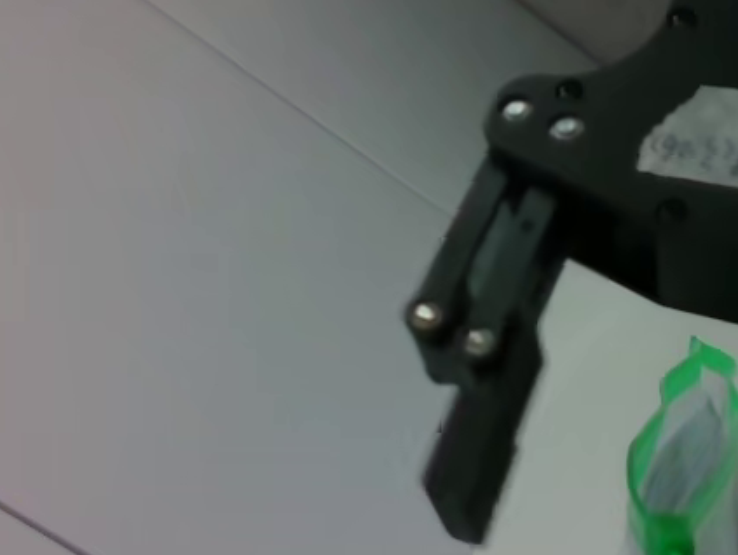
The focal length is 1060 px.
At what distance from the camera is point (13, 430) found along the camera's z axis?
523 mm

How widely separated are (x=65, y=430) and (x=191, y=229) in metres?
0.15

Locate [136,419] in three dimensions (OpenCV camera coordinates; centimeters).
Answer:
(-12.0, 7.4, 56.1)

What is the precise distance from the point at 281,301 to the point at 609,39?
1.718ft

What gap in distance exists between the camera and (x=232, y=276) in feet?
2.11

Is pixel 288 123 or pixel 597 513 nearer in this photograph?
pixel 597 513

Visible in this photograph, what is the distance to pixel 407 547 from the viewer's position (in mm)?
615

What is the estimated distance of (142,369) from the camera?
57.8 cm

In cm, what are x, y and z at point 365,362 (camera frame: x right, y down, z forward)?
(-0.2, 5.4, 66.9)

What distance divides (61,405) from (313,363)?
158mm

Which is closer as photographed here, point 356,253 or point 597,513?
point 597,513

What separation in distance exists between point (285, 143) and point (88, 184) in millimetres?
154

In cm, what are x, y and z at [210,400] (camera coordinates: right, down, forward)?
(-8.7, 6.8, 59.1)

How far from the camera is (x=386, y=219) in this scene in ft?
2.46

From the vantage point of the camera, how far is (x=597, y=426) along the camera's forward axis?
22.32 inches

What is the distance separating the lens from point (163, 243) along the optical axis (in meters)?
0.63

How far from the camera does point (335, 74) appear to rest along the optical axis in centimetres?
79.3

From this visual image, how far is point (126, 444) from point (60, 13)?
27.8 centimetres

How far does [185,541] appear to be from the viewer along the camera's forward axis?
0.54m

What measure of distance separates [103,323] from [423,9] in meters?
0.45
